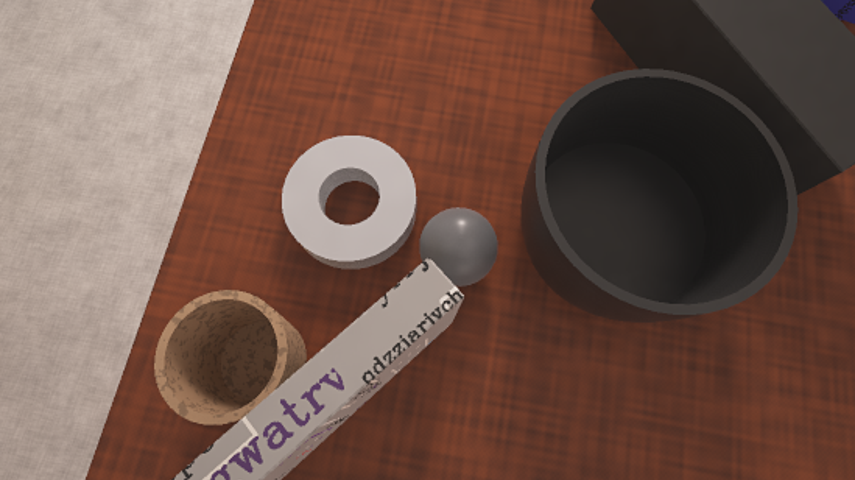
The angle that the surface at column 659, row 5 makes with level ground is 90 deg.
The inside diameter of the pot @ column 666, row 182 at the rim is 10.6 cm.
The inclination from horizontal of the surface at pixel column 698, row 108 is 89 deg.
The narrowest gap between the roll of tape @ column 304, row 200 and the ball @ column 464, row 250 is 0.8 cm.
